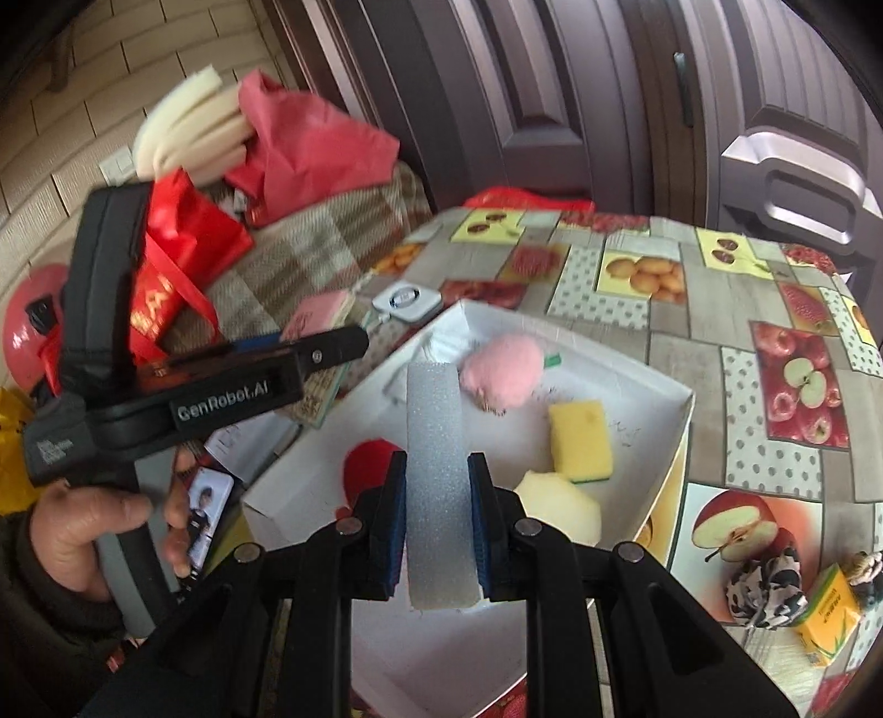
Input: Ignore everything else; how wide is the fluffy pink ball? Reply in plain English.
Output: From the image, the width of the fluffy pink ball is estimated at 3.0 inches.
Input: Could you figure out which of the yellow rectangular sponge and the long grey foam strip is farther away? Reply in plain English.
Output: Of the yellow rectangular sponge and the long grey foam strip, the more distant from the viewpoint is the yellow rectangular sponge.
Input: Say how far the yellow rectangular sponge @ x=583, y=439 is from the long grey foam strip @ x=439, y=475. Reply in plain English.
Output: The segment joining the yellow rectangular sponge and the long grey foam strip has a length of 6.1 inches.
Input: Which has the larger distance to the camera, the fluffy pink ball or the shallow white cardboard box? Reply in plain English.
Output: Of the fluffy pink ball and the shallow white cardboard box, the one with the larger depth is the fluffy pink ball.
